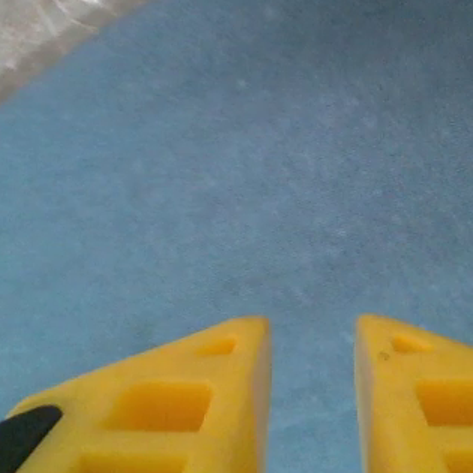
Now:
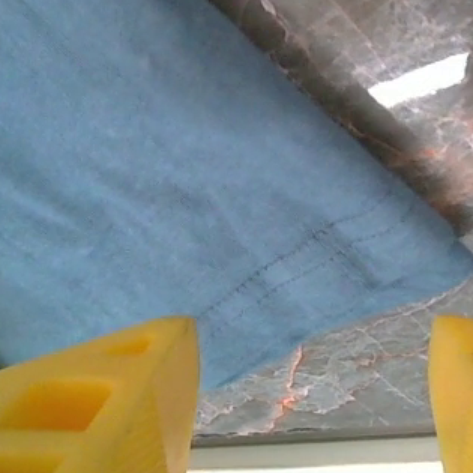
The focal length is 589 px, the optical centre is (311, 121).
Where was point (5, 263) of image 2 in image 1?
out of view
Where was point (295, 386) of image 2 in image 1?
out of view
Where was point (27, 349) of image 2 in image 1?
out of view
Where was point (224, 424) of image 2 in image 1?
out of view
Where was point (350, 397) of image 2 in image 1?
out of view
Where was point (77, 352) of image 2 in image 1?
on the gripper
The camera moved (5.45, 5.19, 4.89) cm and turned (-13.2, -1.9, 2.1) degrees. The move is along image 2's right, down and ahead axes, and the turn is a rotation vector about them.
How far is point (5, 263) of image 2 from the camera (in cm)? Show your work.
Match in image 1: out of view, so can't triangulate
Estimated depth: about 18.2 cm
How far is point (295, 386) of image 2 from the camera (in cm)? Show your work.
Match in image 1: out of view, so can't triangulate
Estimated depth: about 18.6 cm
